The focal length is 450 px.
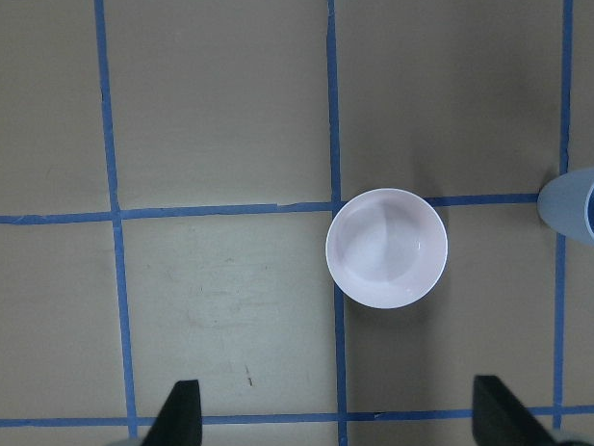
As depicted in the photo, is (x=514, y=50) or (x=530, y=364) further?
(x=530, y=364)

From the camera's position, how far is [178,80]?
1.545ft

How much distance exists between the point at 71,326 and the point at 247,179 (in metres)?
0.260

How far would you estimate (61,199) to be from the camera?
0.488m

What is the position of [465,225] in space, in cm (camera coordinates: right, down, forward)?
(18.0, 0.3, 47.4)

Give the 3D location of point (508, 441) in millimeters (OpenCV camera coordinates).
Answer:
(57, 59, 119)

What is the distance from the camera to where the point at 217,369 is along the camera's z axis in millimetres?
501

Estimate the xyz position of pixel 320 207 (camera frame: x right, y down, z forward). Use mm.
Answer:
(25, -17, 478)

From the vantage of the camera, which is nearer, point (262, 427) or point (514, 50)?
point (514, 50)

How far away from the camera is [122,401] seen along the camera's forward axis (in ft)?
1.671

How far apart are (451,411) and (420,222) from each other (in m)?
0.221

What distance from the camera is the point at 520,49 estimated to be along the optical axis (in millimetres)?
454

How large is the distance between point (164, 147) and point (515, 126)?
0.371 m

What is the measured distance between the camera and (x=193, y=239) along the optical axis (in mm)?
487

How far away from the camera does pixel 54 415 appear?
0.514 metres

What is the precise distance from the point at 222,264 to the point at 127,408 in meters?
0.203

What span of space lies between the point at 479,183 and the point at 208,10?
337mm

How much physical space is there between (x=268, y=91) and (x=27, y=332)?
0.382m

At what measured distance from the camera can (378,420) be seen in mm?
500

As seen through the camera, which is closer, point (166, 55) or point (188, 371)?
point (166, 55)

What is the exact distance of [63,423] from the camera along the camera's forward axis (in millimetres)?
515
